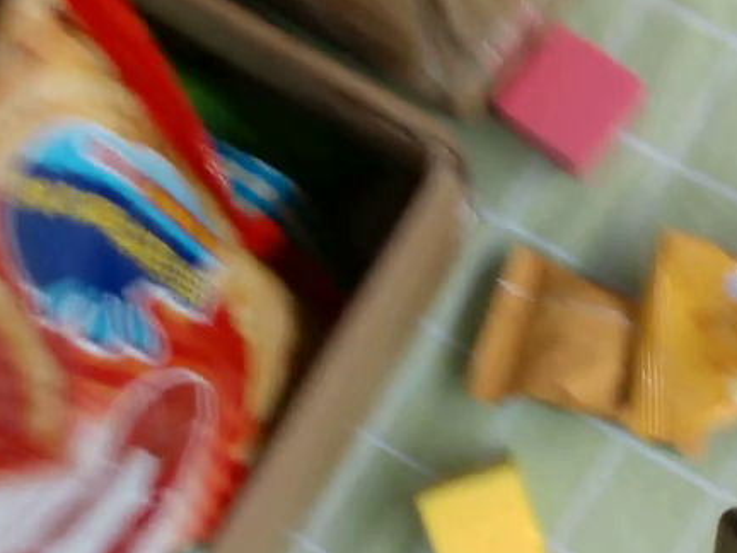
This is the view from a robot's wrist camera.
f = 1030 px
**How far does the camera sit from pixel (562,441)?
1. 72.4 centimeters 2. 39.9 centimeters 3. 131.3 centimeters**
2. 39.9 centimeters

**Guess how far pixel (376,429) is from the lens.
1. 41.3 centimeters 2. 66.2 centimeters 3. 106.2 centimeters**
1. 41.3 centimeters

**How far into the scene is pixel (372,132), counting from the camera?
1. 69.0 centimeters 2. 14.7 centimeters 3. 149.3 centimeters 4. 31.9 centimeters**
4. 31.9 centimeters

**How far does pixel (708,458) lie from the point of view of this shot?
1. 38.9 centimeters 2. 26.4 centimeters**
1. 38.9 centimeters

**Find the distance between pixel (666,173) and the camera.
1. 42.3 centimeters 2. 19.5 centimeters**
1. 42.3 centimeters

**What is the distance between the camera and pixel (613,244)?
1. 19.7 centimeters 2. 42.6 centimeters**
2. 42.6 centimeters

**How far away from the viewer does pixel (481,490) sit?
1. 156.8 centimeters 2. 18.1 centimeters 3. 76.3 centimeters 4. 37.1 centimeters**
4. 37.1 centimeters

